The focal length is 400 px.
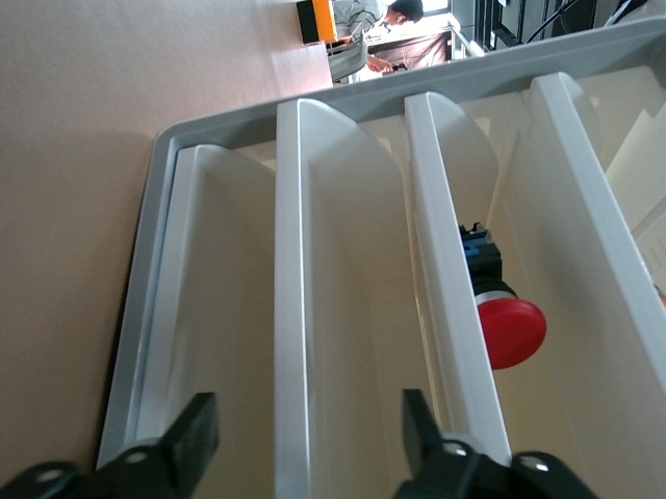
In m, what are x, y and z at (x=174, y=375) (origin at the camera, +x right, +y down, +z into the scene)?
(-0.071, 0.053, 0.176)

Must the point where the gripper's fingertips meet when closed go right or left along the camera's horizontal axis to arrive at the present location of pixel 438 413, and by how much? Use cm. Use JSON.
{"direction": "right", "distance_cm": 5.3}

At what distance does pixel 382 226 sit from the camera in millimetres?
261

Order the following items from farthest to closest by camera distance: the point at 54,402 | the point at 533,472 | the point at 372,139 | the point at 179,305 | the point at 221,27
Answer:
1. the point at 221,27
2. the point at 372,139
3. the point at 179,305
4. the point at 54,402
5. the point at 533,472

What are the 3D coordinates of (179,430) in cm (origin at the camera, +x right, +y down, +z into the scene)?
(-4.9, 5.5, 12.5)

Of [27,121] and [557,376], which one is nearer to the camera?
[27,121]

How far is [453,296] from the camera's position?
0.511ft

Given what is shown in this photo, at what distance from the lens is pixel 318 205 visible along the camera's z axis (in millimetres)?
218

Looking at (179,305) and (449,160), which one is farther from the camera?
(449,160)

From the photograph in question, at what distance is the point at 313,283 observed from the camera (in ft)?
0.60

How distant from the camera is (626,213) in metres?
0.23

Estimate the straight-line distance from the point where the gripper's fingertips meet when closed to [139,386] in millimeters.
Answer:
74

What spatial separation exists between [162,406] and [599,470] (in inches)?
7.31

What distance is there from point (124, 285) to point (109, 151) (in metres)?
0.07

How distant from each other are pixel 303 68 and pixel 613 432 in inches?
30.84

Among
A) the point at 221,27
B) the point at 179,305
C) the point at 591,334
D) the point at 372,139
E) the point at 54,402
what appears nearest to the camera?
the point at 54,402

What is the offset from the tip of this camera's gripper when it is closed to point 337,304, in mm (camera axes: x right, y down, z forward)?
(11, -35, 57)

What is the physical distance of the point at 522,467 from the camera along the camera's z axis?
0.10m

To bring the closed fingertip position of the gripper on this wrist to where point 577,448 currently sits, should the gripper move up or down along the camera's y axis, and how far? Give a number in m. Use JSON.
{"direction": "down", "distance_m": 0.027}

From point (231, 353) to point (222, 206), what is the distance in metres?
0.08

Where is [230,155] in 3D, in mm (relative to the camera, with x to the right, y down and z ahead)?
(-60, -56, 227)

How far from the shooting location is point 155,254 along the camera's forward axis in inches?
7.78

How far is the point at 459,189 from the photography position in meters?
0.24

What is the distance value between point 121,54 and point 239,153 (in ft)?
0.26

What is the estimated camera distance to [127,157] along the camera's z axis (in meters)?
0.21

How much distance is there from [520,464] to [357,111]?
17.8 centimetres

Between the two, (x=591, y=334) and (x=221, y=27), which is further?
(x=221, y=27)
